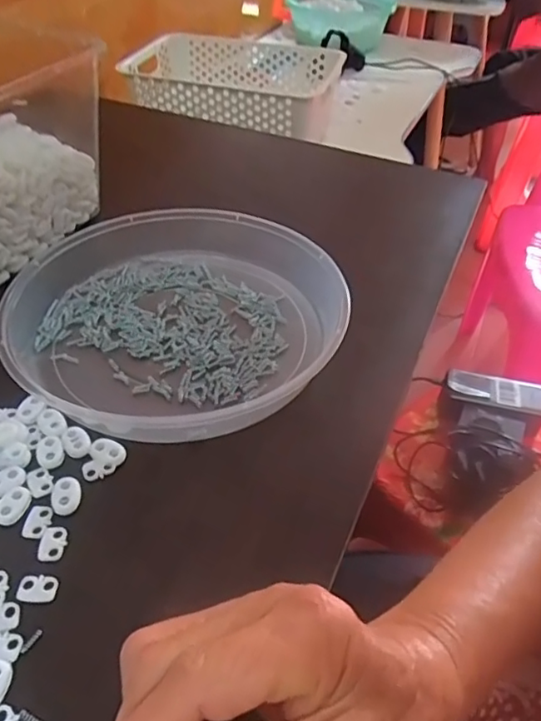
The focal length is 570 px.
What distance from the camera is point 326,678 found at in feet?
0.568

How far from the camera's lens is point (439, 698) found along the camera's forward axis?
0.197 metres

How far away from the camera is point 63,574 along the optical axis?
11.47 inches

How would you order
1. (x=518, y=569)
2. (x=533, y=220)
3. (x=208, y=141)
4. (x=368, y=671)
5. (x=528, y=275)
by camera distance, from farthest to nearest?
(x=533, y=220)
(x=528, y=275)
(x=208, y=141)
(x=518, y=569)
(x=368, y=671)

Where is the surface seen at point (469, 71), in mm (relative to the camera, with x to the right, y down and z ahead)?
(438, -638, 1262)

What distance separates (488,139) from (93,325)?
5.717ft

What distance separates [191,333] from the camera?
42.4 cm

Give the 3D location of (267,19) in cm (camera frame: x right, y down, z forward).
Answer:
(-0.9, -101.6, 170.5)

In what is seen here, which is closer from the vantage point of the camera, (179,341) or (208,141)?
(179,341)

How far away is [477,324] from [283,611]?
152.7 cm

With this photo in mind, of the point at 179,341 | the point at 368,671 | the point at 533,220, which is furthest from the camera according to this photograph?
the point at 533,220

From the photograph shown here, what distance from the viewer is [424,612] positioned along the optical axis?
0.789ft

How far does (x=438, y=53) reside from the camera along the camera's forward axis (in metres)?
1.253

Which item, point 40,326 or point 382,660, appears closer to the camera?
point 382,660

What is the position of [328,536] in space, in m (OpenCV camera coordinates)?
(0.032, 0.097, 0.317)

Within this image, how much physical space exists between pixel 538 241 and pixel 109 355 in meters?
1.011

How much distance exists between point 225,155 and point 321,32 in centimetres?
85.6

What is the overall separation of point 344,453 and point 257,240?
0.702 feet

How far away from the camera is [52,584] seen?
11.28 inches

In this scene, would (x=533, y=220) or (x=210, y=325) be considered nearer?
(x=210, y=325)

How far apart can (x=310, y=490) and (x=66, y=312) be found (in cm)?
23.6

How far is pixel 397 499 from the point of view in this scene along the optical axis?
69.3 centimetres

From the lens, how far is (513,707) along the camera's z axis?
289 millimetres
